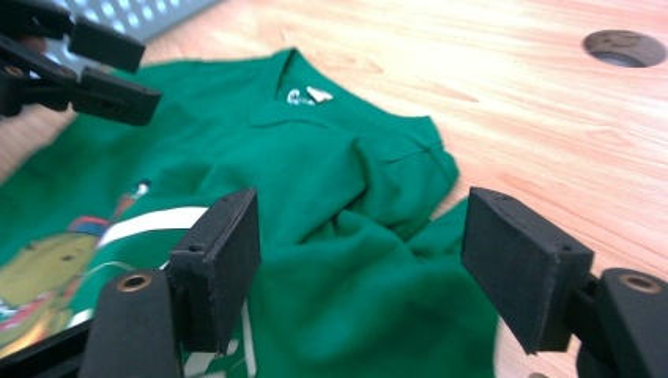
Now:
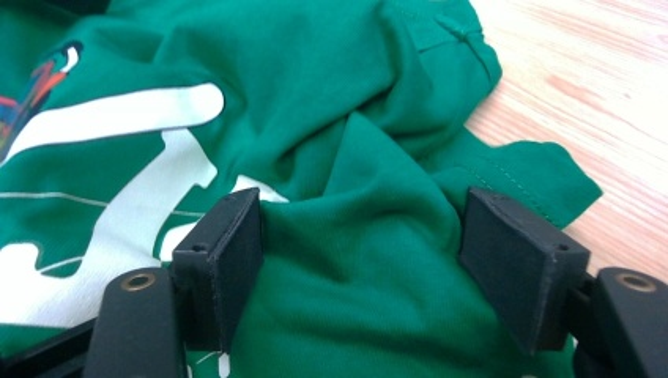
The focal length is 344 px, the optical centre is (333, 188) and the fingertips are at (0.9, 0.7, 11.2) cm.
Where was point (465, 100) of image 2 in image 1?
[426, 198]
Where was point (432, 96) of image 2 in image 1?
[399, 197]
